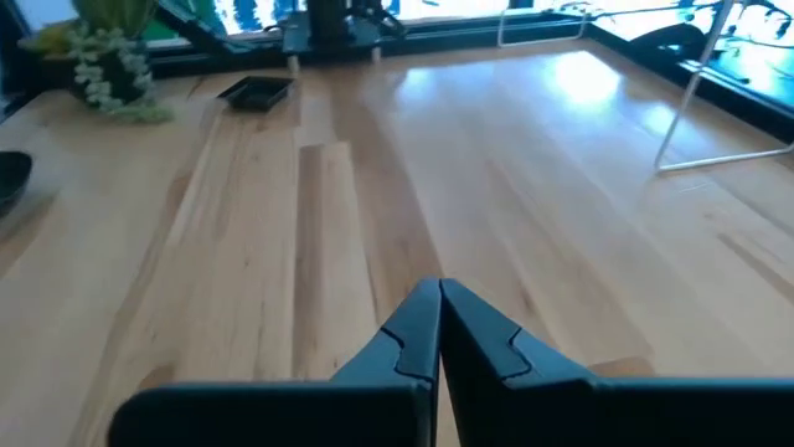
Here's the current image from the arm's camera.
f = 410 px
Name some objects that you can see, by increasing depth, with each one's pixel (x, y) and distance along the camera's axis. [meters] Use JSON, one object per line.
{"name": "white wire stand", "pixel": [711, 44], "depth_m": 0.262}
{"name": "black bowl", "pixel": [15, 168], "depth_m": 0.317}
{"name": "green potted plant", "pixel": [103, 49], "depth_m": 0.402}
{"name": "small black square tray", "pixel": [249, 93], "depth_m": 0.433}

